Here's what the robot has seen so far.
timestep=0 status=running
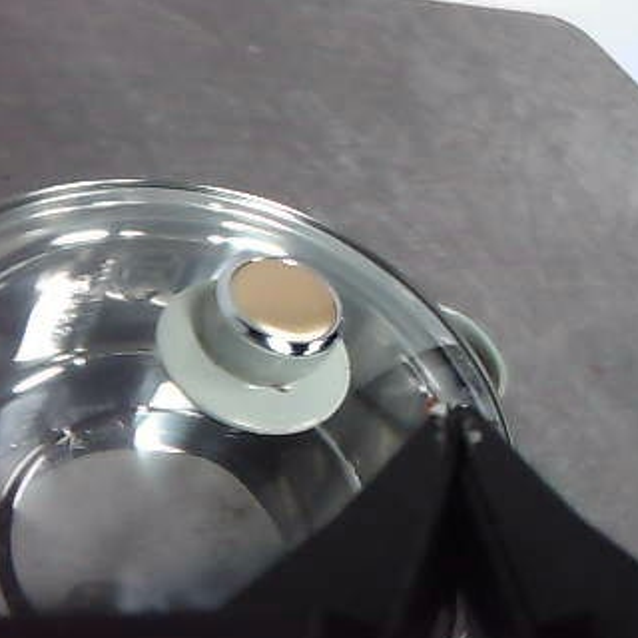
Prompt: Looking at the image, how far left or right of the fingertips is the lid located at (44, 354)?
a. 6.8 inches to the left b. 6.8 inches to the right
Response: a

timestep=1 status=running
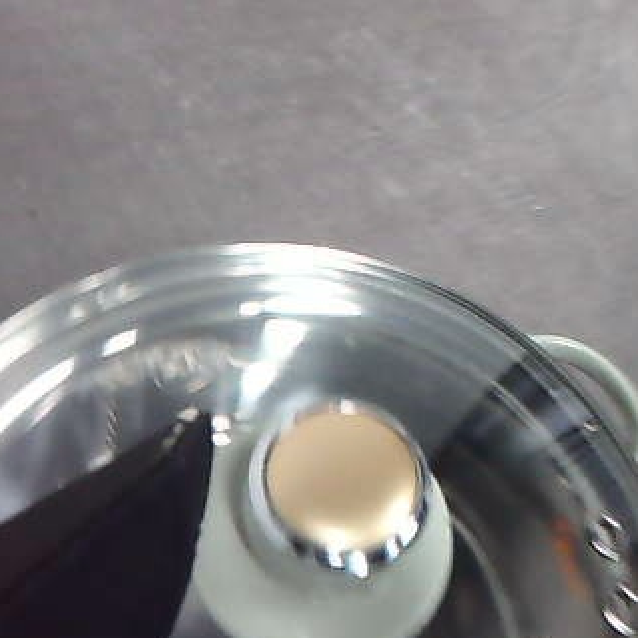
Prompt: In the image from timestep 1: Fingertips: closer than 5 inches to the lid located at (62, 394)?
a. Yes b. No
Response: b

